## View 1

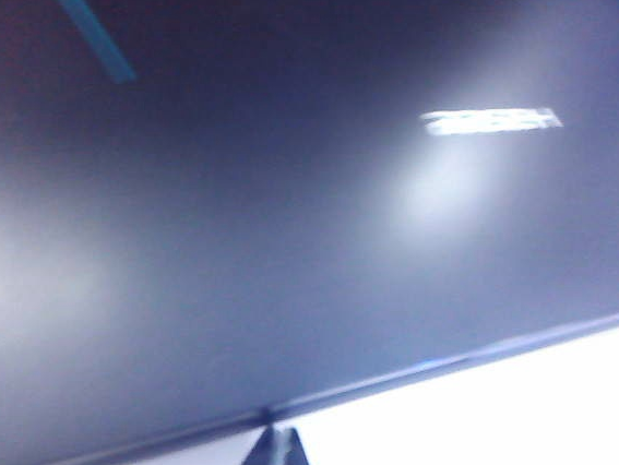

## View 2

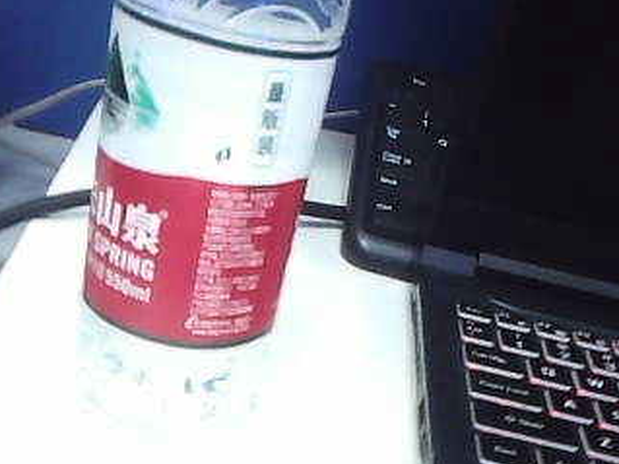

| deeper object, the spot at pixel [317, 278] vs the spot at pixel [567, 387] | The spot at pixel [317, 278]. |
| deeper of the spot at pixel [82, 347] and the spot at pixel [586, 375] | The spot at pixel [586, 375]. |
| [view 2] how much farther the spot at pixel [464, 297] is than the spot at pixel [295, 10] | 14.1 cm. |
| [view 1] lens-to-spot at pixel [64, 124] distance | 13.2 cm. |
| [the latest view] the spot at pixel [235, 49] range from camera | 21.6 cm. |
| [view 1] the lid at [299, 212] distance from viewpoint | 13.4 cm. |
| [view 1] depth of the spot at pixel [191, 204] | 12.6 cm. |
